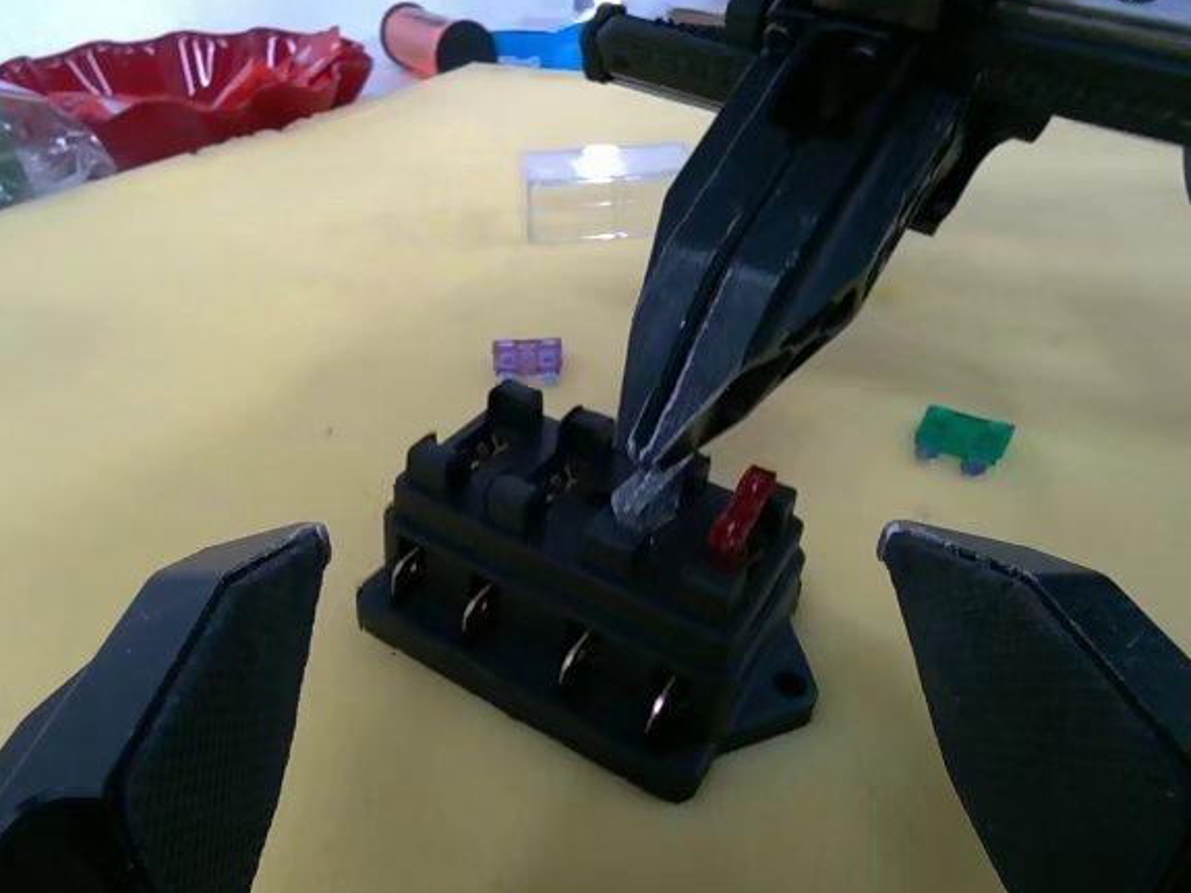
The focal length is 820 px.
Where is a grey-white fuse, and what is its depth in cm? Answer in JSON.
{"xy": [651, 498], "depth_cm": 12.3}
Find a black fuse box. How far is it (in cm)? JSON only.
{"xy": [549, 635], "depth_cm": 13.1}
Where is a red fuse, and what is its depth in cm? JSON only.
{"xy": [746, 514], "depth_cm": 11.8}
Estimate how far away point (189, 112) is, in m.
0.431
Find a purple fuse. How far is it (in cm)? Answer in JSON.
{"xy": [529, 361], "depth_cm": 22.4}
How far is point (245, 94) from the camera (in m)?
0.448
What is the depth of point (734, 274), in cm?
11.4
